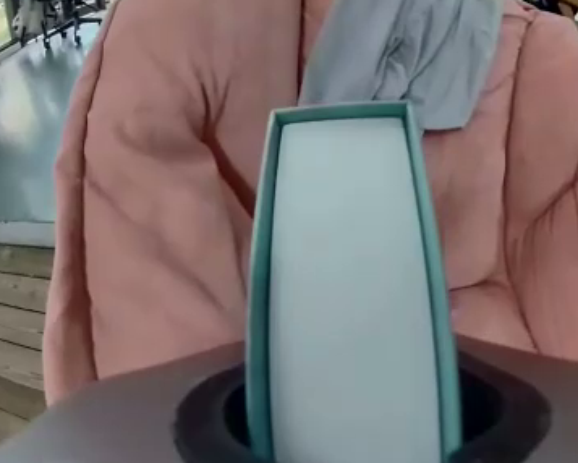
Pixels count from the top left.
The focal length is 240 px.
Q: I need to know: is the spot at pixel column 449, row 128 nearer the camera than the spot at pixel column 143, row 337 is? Format: JSON
A: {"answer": false}
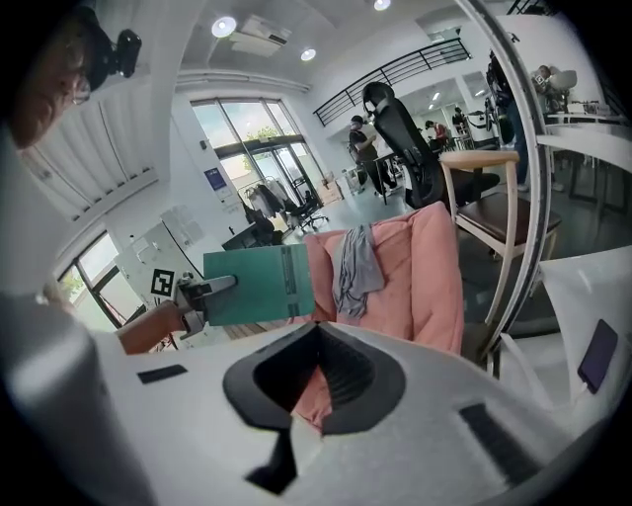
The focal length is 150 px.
Q: I need to know: is the spot at pixel column 312, row 204 nearer the camera than the spot at pixel column 218, row 194 is? Format: JSON
A: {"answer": false}
